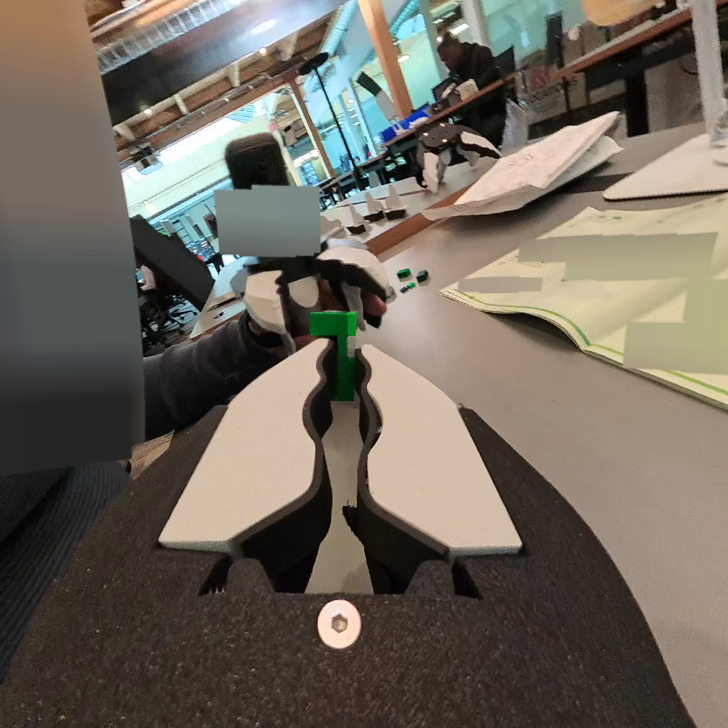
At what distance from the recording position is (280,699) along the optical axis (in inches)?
1.61

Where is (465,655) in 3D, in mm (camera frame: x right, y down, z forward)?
(13, 38, 46)

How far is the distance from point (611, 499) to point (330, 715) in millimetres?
152

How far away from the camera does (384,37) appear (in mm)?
4544

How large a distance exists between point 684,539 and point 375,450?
0.410 feet

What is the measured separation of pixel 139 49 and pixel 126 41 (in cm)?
11.9

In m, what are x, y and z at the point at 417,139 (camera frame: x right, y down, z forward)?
(0.449, -1.939, 3.253)

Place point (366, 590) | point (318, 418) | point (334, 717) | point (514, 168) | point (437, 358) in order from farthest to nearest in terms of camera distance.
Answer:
point (514, 168) → point (437, 358) → point (366, 590) → point (318, 418) → point (334, 717)

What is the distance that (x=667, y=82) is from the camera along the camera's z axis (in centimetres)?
195.0

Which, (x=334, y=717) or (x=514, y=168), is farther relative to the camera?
(x=514, y=168)

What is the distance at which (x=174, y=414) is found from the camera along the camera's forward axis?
369 mm

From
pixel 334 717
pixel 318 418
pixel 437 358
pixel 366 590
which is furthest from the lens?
pixel 437 358

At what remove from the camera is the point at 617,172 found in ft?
1.570

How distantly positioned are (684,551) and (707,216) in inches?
9.71

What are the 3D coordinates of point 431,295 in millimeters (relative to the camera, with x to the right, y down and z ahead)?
(72, -73, 403)

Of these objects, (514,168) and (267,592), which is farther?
(514,168)

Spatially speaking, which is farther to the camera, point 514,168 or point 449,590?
point 514,168

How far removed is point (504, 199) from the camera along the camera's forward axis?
47.9cm

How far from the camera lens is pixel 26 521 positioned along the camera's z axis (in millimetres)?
201

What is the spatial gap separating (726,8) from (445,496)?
233.3 centimetres

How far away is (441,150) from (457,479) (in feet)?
2.734

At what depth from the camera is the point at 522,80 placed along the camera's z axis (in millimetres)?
4839

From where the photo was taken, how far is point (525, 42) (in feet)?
14.789
